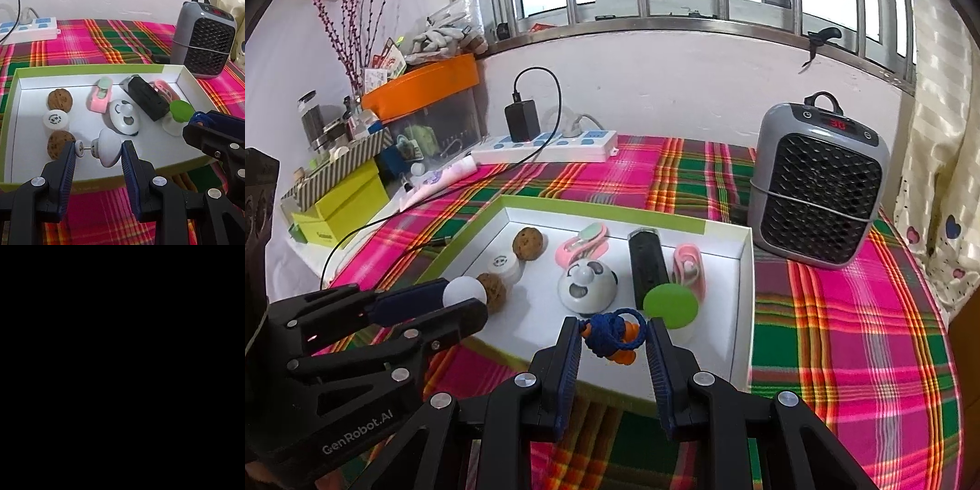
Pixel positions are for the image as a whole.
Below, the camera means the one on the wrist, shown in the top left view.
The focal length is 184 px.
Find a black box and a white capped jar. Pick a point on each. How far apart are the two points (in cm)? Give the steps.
Black box: at (147, 98), depth ≈ 21.8 cm
White capped jar: at (55, 120), depth ≈ 18.0 cm
Gap in the image plane ≈ 10.5 cm
Depth gap = 21.8 - 18.0 = 3.8 cm
Straight-line distance = √(gap in the image plane² + depth gap²) = √(10.5² + 3.8²) = 11.2 cm
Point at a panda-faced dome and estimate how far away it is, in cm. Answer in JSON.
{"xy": [125, 117], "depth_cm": 19.1}
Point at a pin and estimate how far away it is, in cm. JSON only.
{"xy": [108, 149], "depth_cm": 10.8}
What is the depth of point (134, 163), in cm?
9.2
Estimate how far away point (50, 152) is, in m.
0.15
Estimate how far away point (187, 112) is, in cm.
19.2
